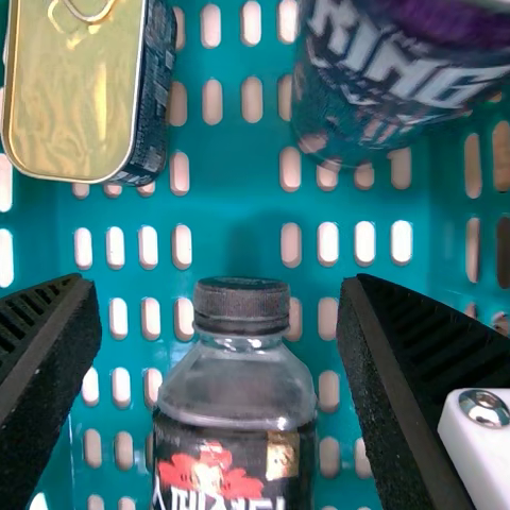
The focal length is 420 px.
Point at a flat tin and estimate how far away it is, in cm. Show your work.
Pixel: (82, 89)
Endpoints: (4, 88), (168, 94)
Apparent size = sqrt((168 - 4)^2 + (94 - 88)^2) = 164 px
Real size ≈ 6.7 cm
Depth = focal length * real size / apparent size = 420 * 6.7 / 164 = 17.2 cm
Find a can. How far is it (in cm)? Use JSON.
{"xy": [374, 96], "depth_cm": 9.2}
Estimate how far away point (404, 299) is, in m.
0.106
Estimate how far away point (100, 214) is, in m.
0.217
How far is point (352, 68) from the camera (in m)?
0.086
